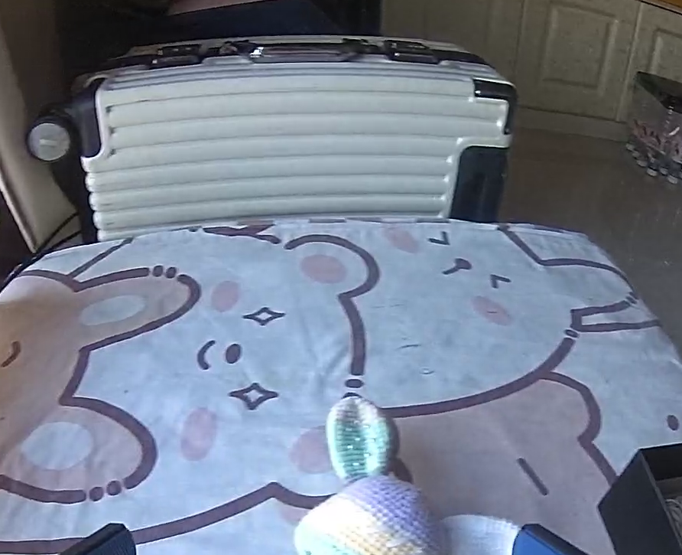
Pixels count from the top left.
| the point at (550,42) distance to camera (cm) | 134.6 |
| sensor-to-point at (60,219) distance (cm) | 63.7 |
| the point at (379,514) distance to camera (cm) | 28.8 |
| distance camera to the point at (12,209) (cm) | 55.9 |
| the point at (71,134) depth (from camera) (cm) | 54.5 |
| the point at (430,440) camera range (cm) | 41.0 |
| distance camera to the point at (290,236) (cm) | 62.0 |
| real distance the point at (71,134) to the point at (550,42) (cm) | 124.1 |
